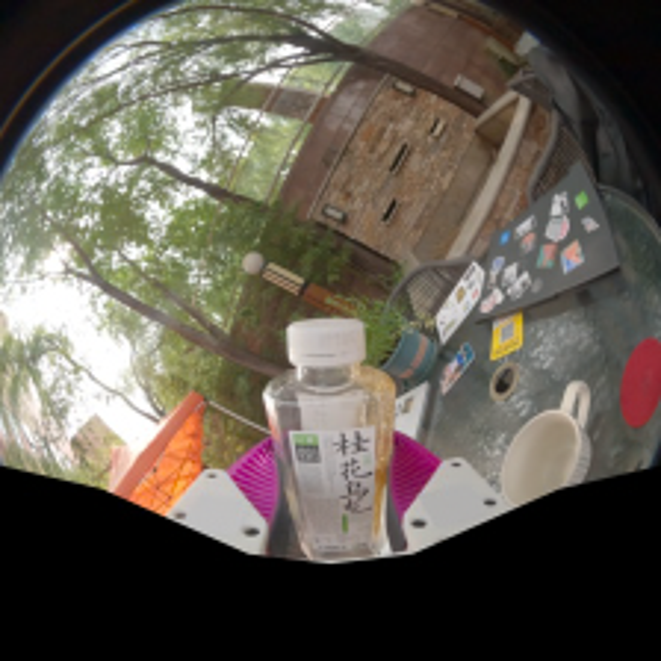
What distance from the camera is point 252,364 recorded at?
337.9cm

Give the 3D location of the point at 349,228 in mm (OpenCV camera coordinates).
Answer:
(236, -1354, 3297)

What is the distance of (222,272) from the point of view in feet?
10.326

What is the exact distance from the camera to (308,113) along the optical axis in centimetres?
276.4

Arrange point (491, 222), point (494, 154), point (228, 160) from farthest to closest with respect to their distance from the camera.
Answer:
1. point (228, 160)
2. point (494, 154)
3. point (491, 222)

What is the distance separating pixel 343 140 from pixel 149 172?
2.947 metres

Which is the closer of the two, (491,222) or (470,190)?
(491,222)

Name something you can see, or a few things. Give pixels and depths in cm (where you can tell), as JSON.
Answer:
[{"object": "dark laptop-like slab", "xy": [562, 243]}, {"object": "white cup", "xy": [547, 452]}, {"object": "table", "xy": [473, 379], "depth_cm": 42.6}, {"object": "clear plastic bottle", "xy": [329, 435]}, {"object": "wooden building", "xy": [399, 149], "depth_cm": 270.8}]

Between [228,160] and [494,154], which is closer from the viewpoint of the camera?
[494,154]

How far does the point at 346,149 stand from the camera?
2854 mm

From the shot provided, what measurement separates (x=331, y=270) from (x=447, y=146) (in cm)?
238.8

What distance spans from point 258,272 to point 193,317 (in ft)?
4.020

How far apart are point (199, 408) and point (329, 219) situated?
3.076 metres

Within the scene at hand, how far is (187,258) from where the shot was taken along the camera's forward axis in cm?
300.9

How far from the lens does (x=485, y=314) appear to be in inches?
17.47

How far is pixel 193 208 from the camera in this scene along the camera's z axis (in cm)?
293.4

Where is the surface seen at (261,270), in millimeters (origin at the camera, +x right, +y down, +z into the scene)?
(-785, -653, 2730)

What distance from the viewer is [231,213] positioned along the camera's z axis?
3.018 meters
